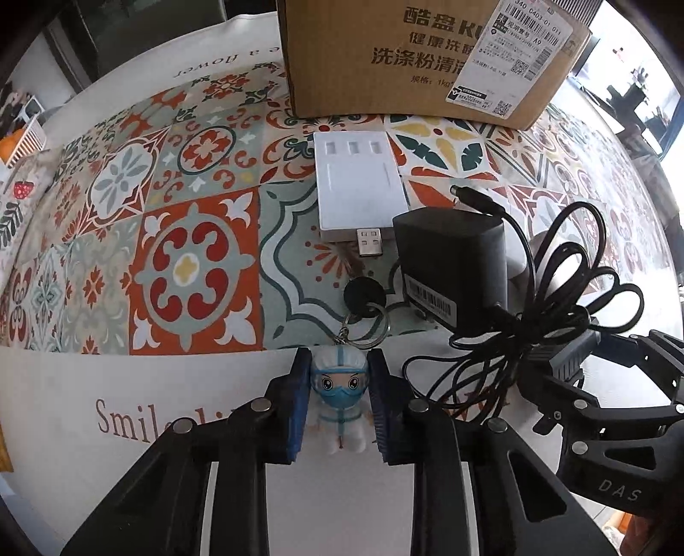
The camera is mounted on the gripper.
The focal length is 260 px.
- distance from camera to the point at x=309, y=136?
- I'd estimate 16.8cm.
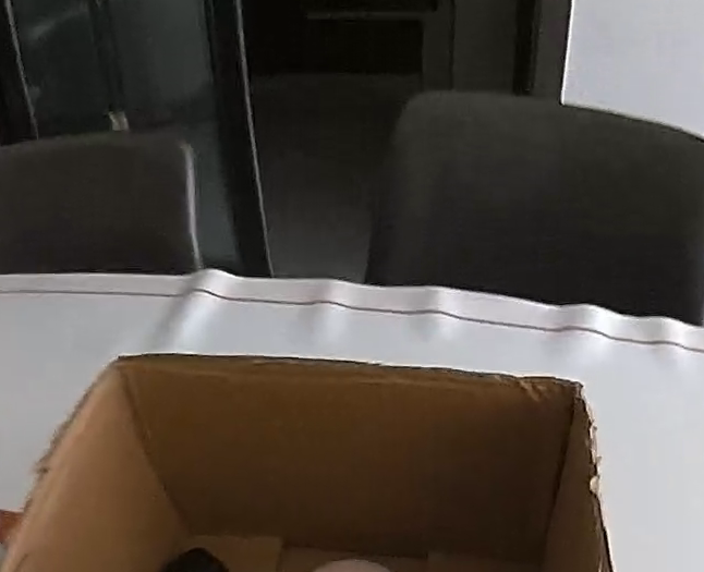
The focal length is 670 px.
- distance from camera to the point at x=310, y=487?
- I'd estimate 36.0cm.
